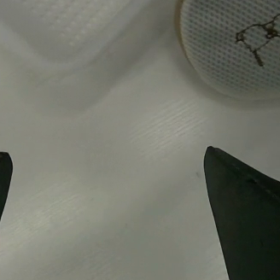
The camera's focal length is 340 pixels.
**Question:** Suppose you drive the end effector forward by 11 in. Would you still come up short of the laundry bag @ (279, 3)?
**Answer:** no

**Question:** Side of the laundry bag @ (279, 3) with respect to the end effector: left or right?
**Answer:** right

